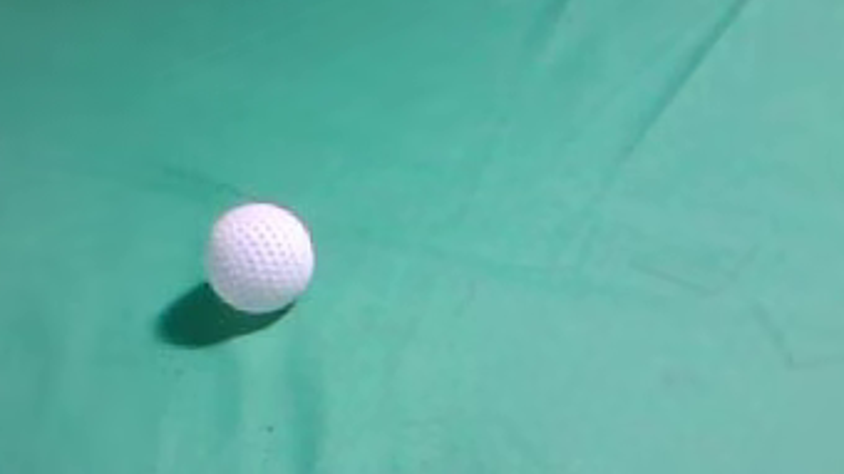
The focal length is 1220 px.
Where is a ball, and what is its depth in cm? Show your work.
Location: (259, 244)
Edges: (260, 204), (260, 313)
Apparent size = 313 - 204 = 109 px
Physical size ~ 4.0 cm
Depth = focal length * physical size / apparent size = 1220 * 4.0 / 109 = 44.8 cm
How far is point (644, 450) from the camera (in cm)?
36.8
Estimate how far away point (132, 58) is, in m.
0.661
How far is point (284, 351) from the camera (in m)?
0.446
